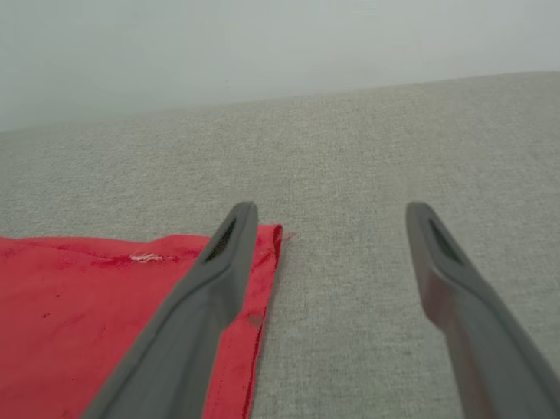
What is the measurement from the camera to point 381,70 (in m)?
0.50

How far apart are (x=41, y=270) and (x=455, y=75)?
0.52 metres

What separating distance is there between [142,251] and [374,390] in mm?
147

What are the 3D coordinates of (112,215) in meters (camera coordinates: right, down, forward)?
(-0.111, 0.004, 0.265)

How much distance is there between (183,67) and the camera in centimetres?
52.6

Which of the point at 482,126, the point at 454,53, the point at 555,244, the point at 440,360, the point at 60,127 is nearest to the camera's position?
the point at 440,360

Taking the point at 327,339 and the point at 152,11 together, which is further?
the point at 152,11

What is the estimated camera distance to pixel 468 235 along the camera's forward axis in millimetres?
200

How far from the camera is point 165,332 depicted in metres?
0.07

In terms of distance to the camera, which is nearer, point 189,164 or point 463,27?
point 189,164

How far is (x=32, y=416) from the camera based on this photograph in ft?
0.58

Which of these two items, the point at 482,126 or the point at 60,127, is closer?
the point at 482,126

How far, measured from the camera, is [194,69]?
20.73 inches

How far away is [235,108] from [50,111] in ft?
1.23

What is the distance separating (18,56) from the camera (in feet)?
1.76

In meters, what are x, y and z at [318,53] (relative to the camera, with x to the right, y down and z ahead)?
(0.051, -0.213, 0.495)

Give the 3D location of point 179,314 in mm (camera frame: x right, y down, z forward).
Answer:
(-19, 20, 75)

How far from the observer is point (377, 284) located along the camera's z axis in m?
0.19

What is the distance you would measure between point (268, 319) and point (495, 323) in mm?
134

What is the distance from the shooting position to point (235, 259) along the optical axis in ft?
0.28

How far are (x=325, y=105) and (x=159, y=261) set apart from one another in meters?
0.21

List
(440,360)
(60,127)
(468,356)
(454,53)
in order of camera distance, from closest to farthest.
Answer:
(468,356), (440,360), (60,127), (454,53)

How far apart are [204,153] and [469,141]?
0.669ft
